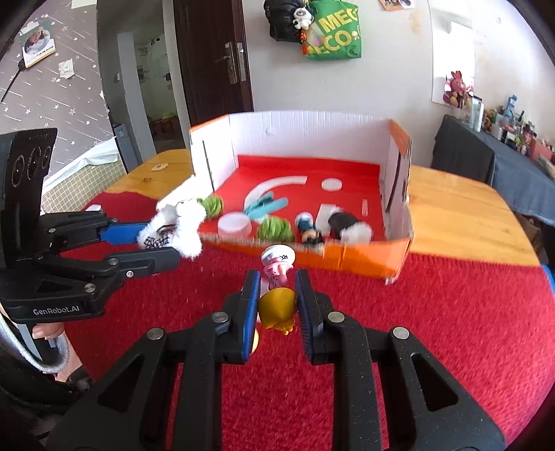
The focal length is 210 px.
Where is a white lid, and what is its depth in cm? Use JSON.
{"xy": [234, 223], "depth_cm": 24.0}
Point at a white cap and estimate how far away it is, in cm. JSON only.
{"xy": [280, 253], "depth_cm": 12.1}
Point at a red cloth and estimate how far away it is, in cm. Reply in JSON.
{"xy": [433, 329], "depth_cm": 13.1}
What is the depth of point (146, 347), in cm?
5.5
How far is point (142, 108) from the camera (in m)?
2.091
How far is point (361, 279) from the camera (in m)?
0.187
